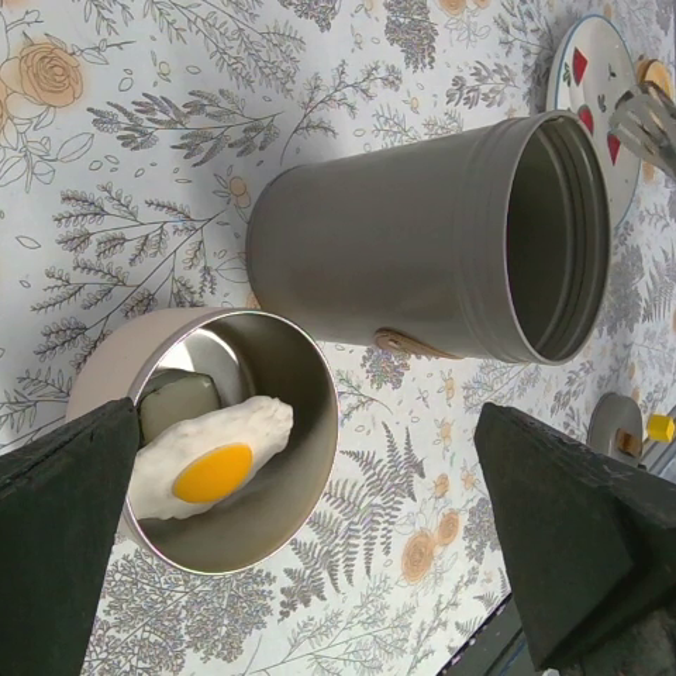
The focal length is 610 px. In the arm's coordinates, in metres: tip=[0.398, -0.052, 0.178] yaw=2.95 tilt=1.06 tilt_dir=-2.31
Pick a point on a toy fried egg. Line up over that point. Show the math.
Toy fried egg: pixel (213, 458)
Spot straight below the gripper: (73, 379)
Gap right in the image ≈ 0.047 m
Gap up in the image ≈ -0.035 m
Image right, in the arm's axes = (cos(yaw), sin(yaw)) = (cos(2.95), sin(2.95)) = (-0.982, 0.190)
Image up, in the arm's axes = (-sin(yaw), cos(yaw)) = (-0.190, -0.982)
Move = gap right × image right + gap up × image up = 0.047 × (-0.982, 0.190) + (-0.035) × (-0.190, -0.982) = (-0.040, 0.043) m
Goal = tip + move = (0.398, -0.052) + (-0.040, 0.043) = (0.358, -0.009) m
Distance to move = √((-0.040)² + 0.043²) = 0.059 m
Lined up before moving (within 0.02 m)? 0.059 ≥ 0.02, so no
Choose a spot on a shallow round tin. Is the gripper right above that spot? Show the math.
Shallow round tin: pixel (303, 485)
Spot straight below the gripper: (73, 379)
Gap right in the image ≈ 0.098 m
Gap up in the image ≈ -0.055 m
Image right, in the arm's axes = (cos(yaw), sin(yaw)) = (cos(2.95), sin(2.95)) = (-0.982, 0.190)
Image up, in the arm's axes = (-sin(yaw), cos(yaw)) = (-0.190, -0.982)
Move = gap right × image right + gap up × image up = 0.098 × (-0.982, 0.190) + (-0.055) × (-0.190, -0.982) = (-0.086, 0.073) m
Goal = tip + move = (0.398, -0.052) + (-0.086, 0.073) = (0.312, 0.021) m
Distance to move = √((-0.086)² + 0.073²) = 0.113 m
Lined up (within 0.02 m)? 0.113 ≥ 0.02, so no
